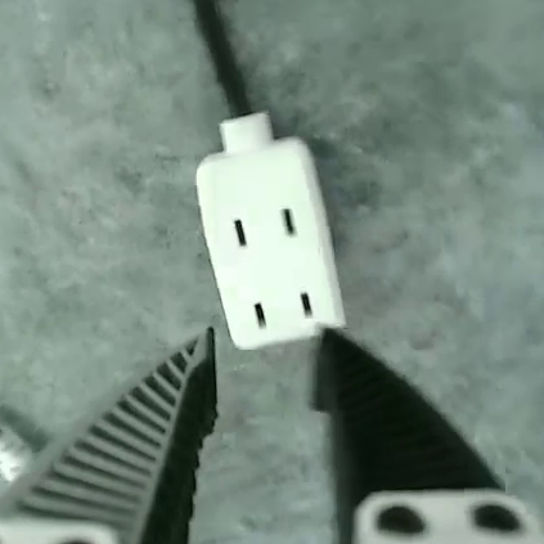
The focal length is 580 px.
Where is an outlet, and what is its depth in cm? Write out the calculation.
Location: (268, 241)
Endpoints: (241, 117), (291, 339)
Span in pixels = sqrt((291 - 241)**2 + (339 - 117)**2) = 228 px
Physical span ~ 5.4 cm
Distance = focal length * physical span / span in pixels = 580 * 5.4 / 228 = 13.7 cm
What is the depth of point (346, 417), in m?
0.094
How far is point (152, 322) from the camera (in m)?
0.169
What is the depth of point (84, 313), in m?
0.168
